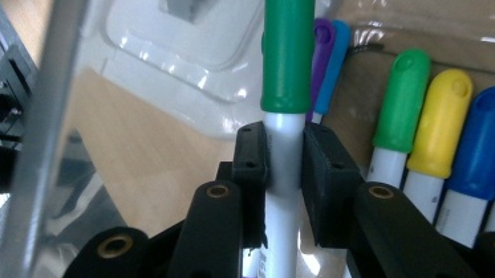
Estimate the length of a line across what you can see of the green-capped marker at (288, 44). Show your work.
Actual span ≈ 1.7 cm
Opposite edges: (263, 44), (313, 45)
Span in the image = √((313 − 263)² + (45 − 44)²) = 50 px
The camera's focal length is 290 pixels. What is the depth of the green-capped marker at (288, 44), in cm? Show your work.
Distance = focal length × actual span / span in the image = 290 × 1.7 / 50 = 9.9 cm
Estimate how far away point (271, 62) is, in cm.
9.5
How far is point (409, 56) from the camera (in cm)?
13.1
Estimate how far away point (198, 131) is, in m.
0.189
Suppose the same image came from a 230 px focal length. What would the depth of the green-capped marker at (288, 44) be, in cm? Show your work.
Distance = focal length × actual span / span in the image = 230 × 1.7 / 50 = 7.8 cm
